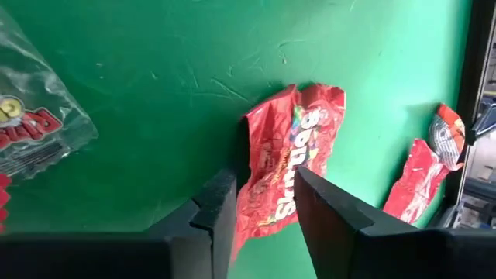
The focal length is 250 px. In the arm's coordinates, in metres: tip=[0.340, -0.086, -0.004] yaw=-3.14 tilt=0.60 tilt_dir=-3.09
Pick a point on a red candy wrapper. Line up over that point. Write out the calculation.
Red candy wrapper: pixel (288, 167)
Spot straight below the gripper: (270, 180)
Gap right in the image ≈ 0.007 m
Gap up in the image ≈ 0.006 m
Image right, in the arm's axes = (cos(yaw), sin(yaw)) = (cos(-3.14), sin(-3.14)) = (-1.000, -0.002)
Image up, in the arm's axes = (-sin(yaw), cos(yaw)) = (0.002, -1.000)
Move = gap right × image right + gap up × image up = 0.007 × (-1.000, -0.002) + 0.006 × (0.002, -1.000) = (-0.007, -0.006) m
New position = tip + move = (0.340, -0.086) + (-0.007, -0.006) = (0.333, -0.092) m
Length of the move = √((-0.007)² + (-0.006)²) = 0.009 m
Lined up already (within 0.02 m)? 0.009 < 0.02, so yes
